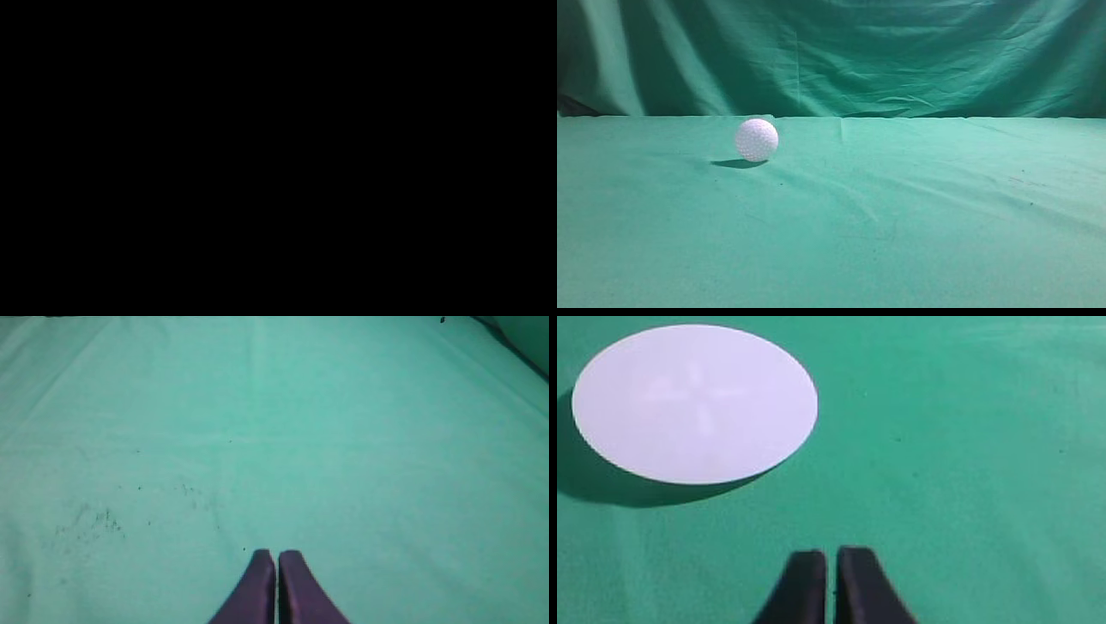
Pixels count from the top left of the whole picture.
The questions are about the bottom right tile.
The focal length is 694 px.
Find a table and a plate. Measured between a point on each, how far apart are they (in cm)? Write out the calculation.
Table: pixel (978, 526), depth ≈ 29.1 cm
Plate: pixel (694, 403), depth ≈ 34.8 cm
Difference in the image plane ≈ 13.9 cm
Depth difference = 34.8 − 29.1 = 5.7 cm
Straight-line distance = √(difference in the image plane² + depth difference²) = √(13.9² + 5.7²) = 15.0 cm
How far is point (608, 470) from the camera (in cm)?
32.3
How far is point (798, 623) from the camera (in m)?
0.090
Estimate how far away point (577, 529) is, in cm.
29.5
